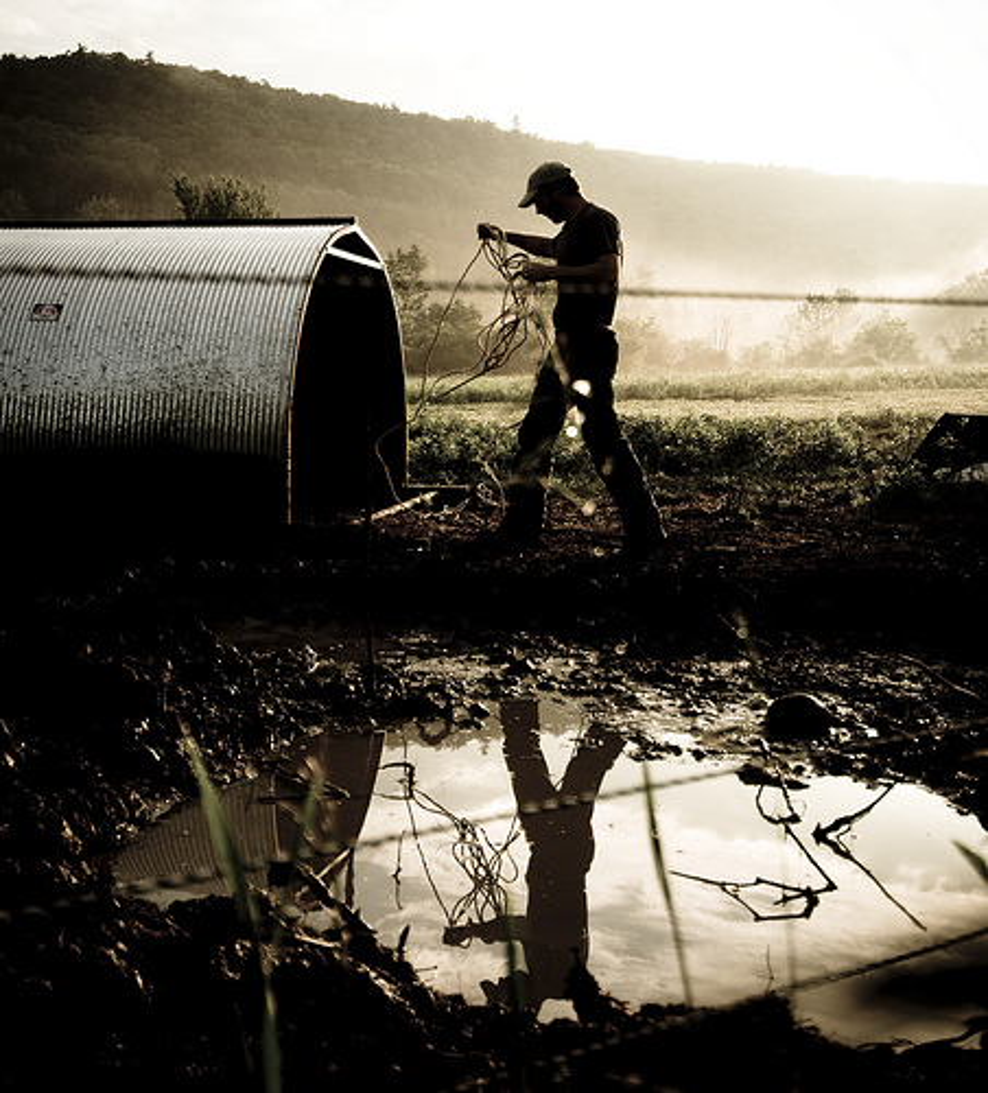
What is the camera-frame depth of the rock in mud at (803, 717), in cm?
505.5
